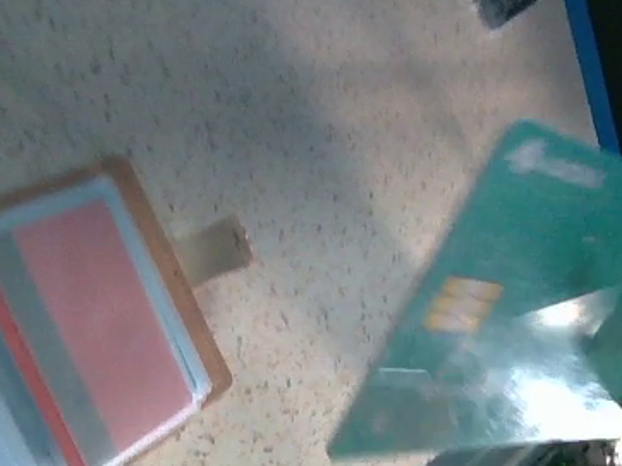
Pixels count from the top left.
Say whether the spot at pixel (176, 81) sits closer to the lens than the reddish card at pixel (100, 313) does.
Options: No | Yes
No
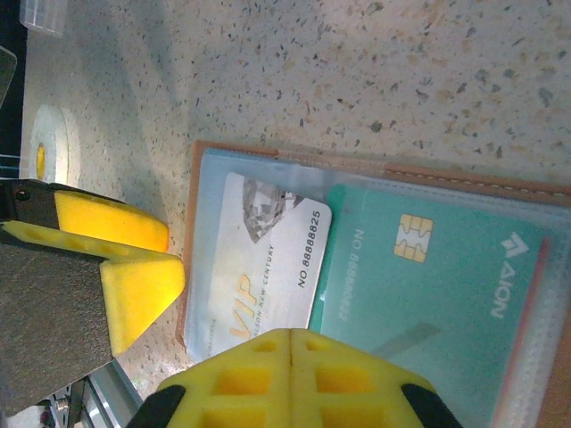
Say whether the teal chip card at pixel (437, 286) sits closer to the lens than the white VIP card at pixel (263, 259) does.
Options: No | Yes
Yes
